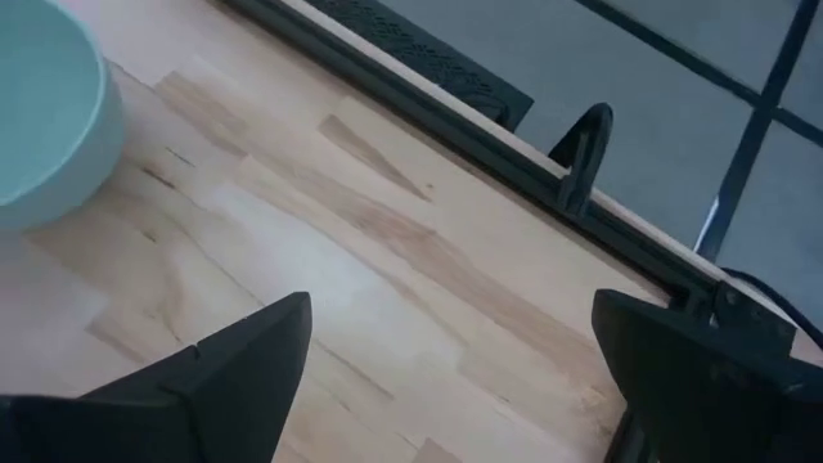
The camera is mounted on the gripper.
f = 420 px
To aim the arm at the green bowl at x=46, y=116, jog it 268 mm to the left and 31 mm up.
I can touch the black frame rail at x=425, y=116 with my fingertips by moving 2 mm to the left, 27 mm up and 240 mm forward.
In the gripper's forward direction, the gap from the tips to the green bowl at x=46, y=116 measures 203 mm.
